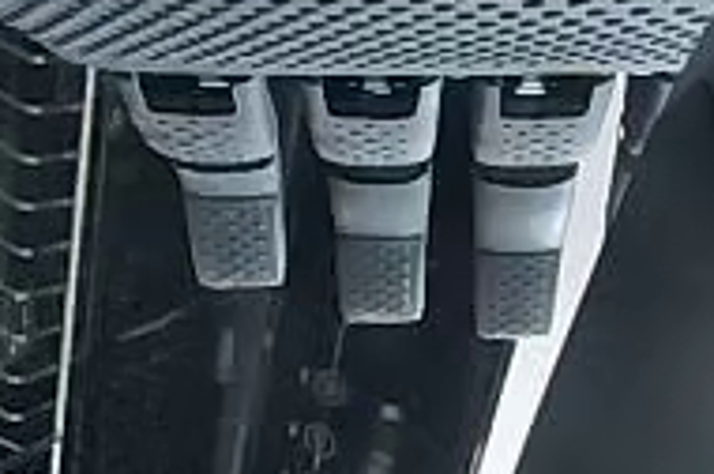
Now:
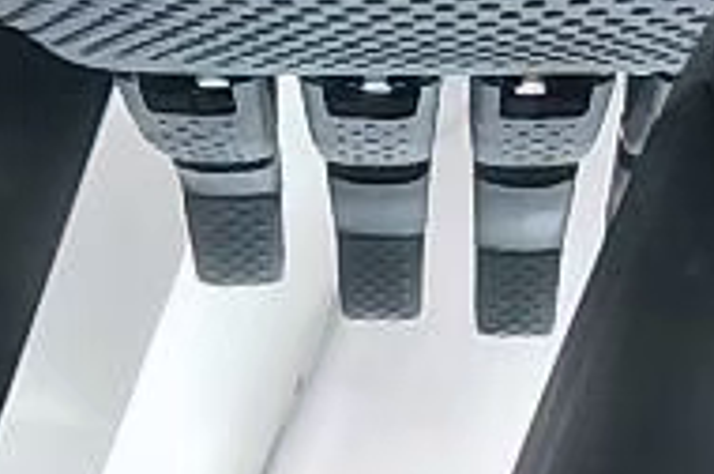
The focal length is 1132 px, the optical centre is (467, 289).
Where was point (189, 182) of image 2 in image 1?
on the gripper
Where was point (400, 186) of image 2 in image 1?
on the gripper
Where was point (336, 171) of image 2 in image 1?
on the gripper
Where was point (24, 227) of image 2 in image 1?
hidden
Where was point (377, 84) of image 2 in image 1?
on the gripper
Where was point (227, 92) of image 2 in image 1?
on the gripper
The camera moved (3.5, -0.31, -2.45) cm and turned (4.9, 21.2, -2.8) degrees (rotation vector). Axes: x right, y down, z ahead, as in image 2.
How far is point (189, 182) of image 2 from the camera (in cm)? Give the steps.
In image 1: it moves with the camera, so can't triangulate
Depth by eye ≈ 17.2 cm
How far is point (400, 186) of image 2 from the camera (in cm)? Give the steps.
In image 1: it moves with the camera, so can't triangulate
Depth by eye ≈ 17.9 cm
